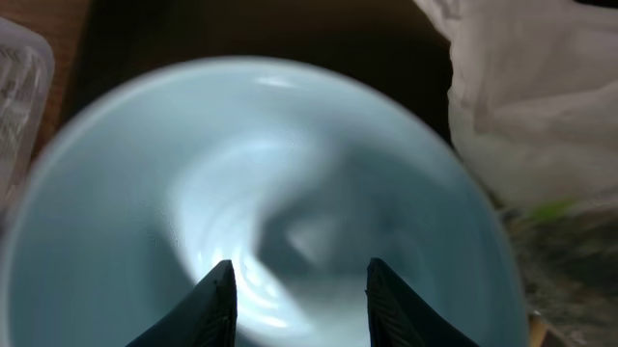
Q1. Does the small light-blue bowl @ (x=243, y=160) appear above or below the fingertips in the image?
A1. above

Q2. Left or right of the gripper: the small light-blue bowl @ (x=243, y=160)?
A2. left

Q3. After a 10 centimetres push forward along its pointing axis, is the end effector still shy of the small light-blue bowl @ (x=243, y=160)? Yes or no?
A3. no

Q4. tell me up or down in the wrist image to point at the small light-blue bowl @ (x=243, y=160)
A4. up

